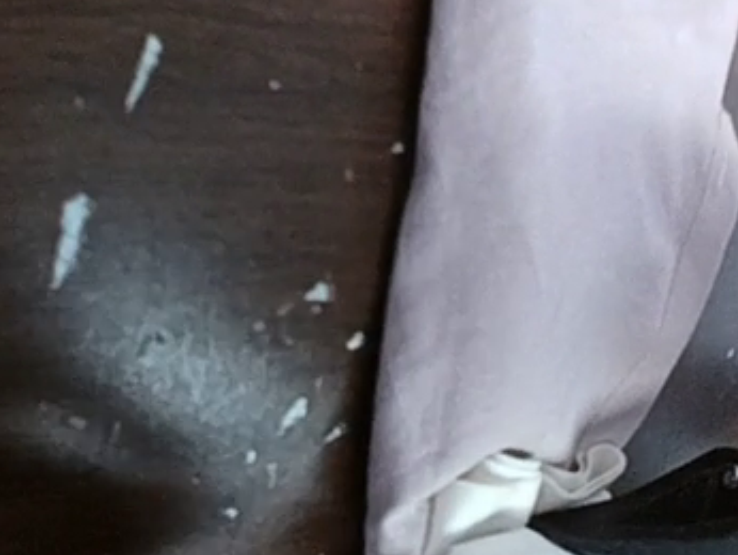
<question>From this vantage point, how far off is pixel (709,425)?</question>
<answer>9.2 in.</answer>
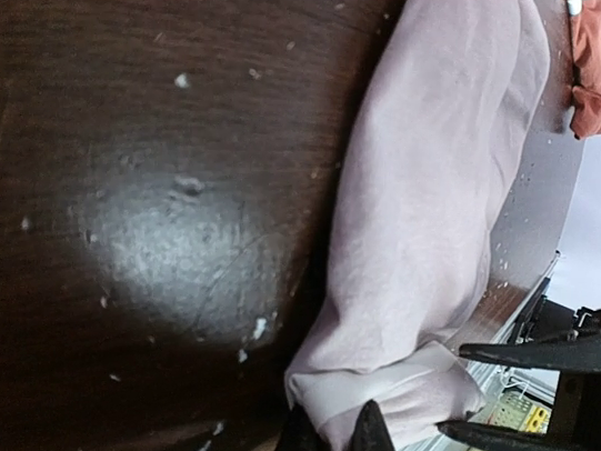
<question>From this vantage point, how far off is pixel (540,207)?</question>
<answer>10.9 in.</answer>
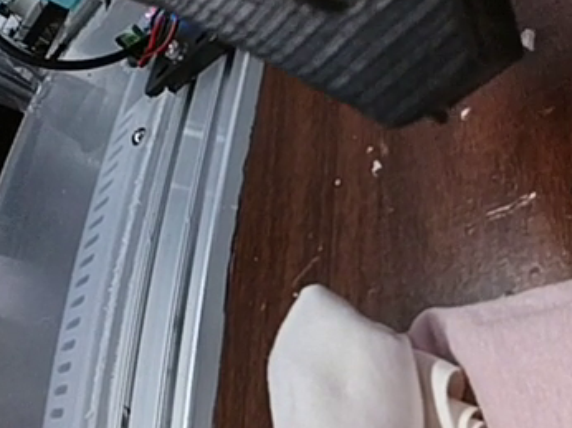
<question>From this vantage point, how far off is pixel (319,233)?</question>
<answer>6.0 in.</answer>
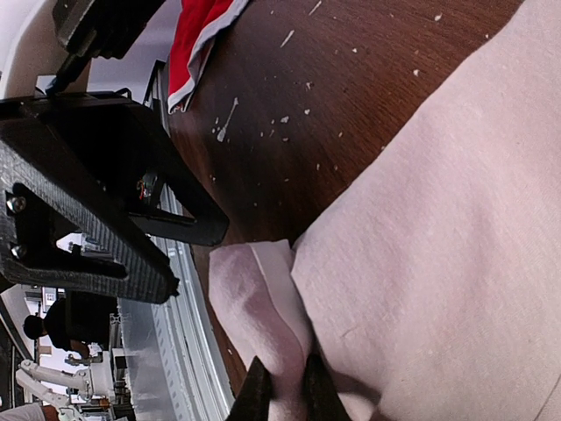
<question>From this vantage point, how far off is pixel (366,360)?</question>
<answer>2.8 in.</answer>
